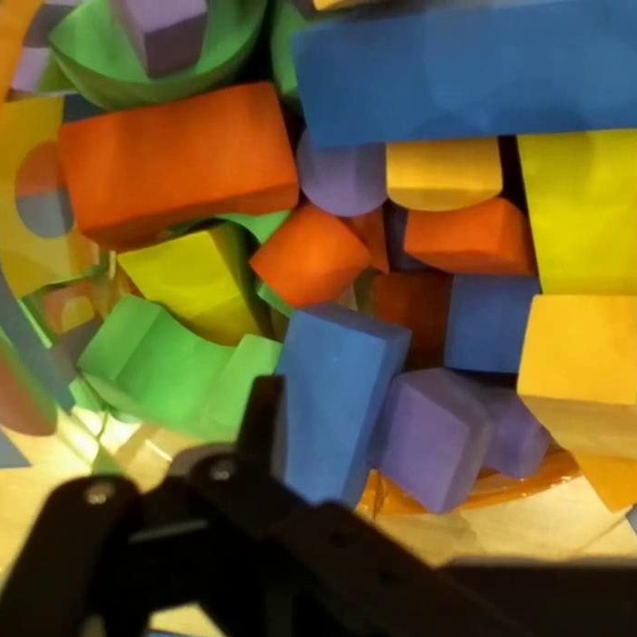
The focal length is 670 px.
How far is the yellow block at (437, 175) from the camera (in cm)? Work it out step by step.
Real size ≈ 3.8 cm
Opposite edges: (386, 179), (502, 172)
Size in pixels = √((502 − 386)² + (179 − 172)²) = 116 px
Depth = focal length × real size / size in pixels = 670 × 3.8 / 116 = 21.9 cm
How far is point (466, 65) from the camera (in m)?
0.184
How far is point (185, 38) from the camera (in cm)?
18.8
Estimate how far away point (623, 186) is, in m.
0.210
